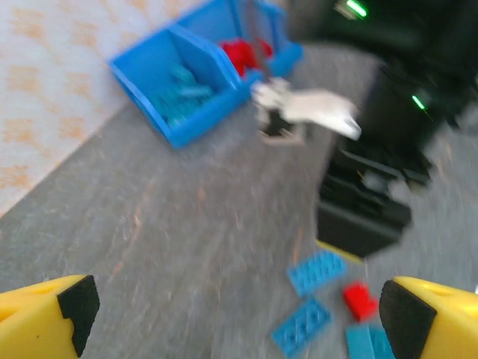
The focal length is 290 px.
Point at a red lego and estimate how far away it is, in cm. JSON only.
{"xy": [362, 304], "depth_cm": 29.7}
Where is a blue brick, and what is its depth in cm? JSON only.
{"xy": [293, 336], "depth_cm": 30.5}
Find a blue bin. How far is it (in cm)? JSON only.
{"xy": [187, 43], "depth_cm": 55.5}
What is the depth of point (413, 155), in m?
0.193
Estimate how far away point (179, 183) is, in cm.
49.8
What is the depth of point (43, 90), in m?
0.556
